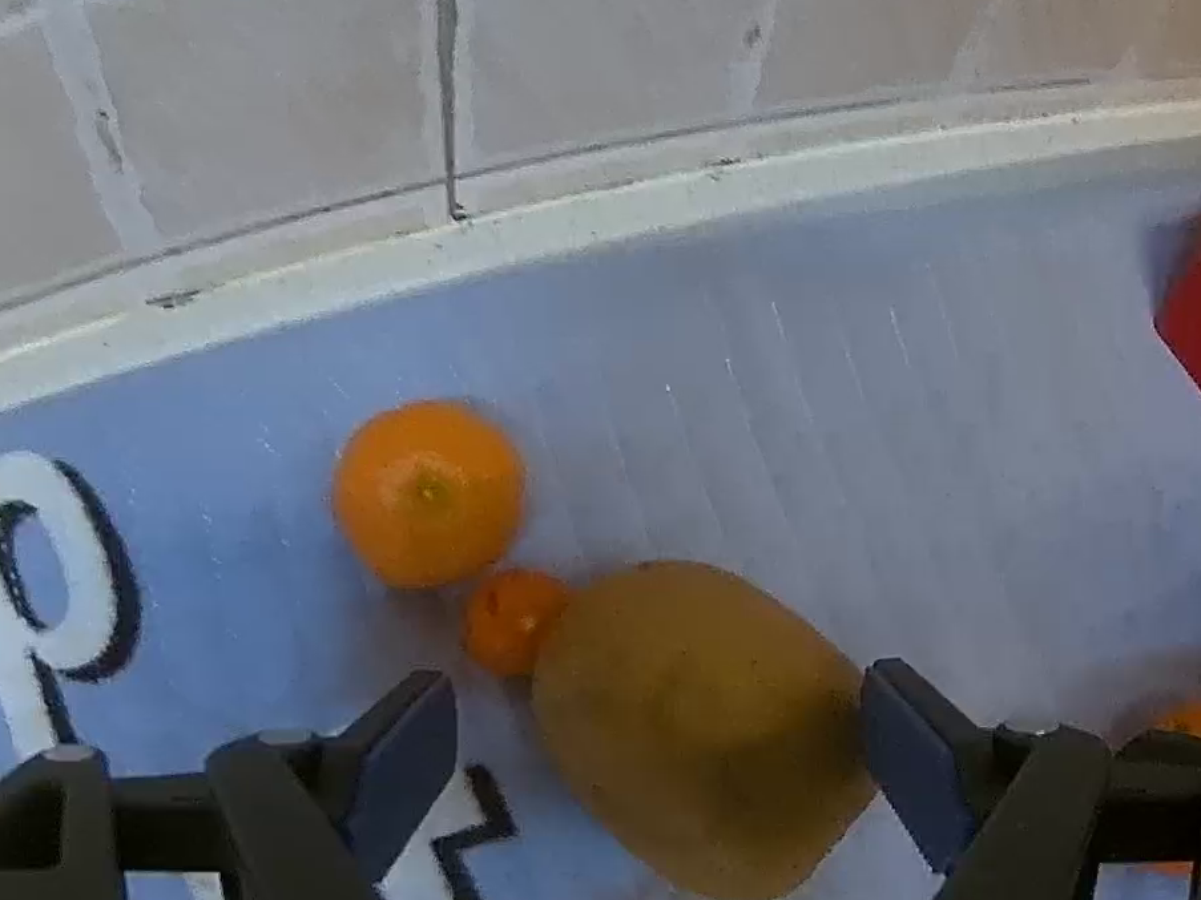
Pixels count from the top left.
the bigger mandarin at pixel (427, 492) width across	4 cm
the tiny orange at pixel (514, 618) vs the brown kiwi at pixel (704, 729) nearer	The brown kiwi
